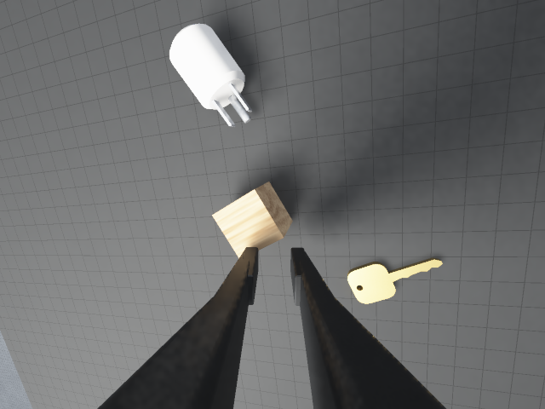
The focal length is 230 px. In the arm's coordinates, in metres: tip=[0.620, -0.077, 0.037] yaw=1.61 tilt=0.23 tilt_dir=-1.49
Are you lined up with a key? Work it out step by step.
Key: at (382, 279)
Spot straight below the gripper: (284, 240)
Offset right in the image ≈ 0.063 m
Offset up in the image ≈ -0.017 m
Image right, in the arm's axes = (cos(yaw), sin(yaw)) = (cos(1.61), sin(1.61)) = (-0.039, 0.999)
Image up, in the arm's axes = (-sin(yaw), cos(yaw)) = (-0.999, -0.039)
Move = offset right * image right + offset up * image up = 0.063 * (-0.039, 0.999) + (-0.017) * (-0.999, -0.039) = (0.015, 0.064) m
Goal = tip + move = (0.620, -0.077) + (0.015, 0.064) = (0.635, -0.013) m
Length of the move = sqrt(0.015^2 + 0.064^2) = 0.066 m
Lined up (within 0.02 m)? 0.066 >= 0.02, so no
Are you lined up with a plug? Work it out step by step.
Plug: at (209, 71)
Spot straight below the gripper: (284, 240)
Offset right in the image ≈ -0.033 m
Offset up in the image ≈ 0.098 m
Image right, in the arm's axes = (cos(yaw), sin(yaw)) = (cos(1.61), sin(1.61)) = (-0.039, 0.999)
Image up, in the arm's axes = (-sin(yaw), cos(yaw)) = (-0.999, -0.039)
Move = offset right * image right + offset up * image up = -0.033 * (-0.039, 0.999) + 0.098 * (-0.999, -0.039) = (-0.097, -0.037) m
Goal = tip + move = (0.620, -0.077) + (-0.097, -0.037) = (0.523, -0.114) m
Length of the move = sqrt((-0.097)^2 + (-0.037)^2) = 0.104 m
Lined up (within 0.02 m)? 0.104 >= 0.02, so no
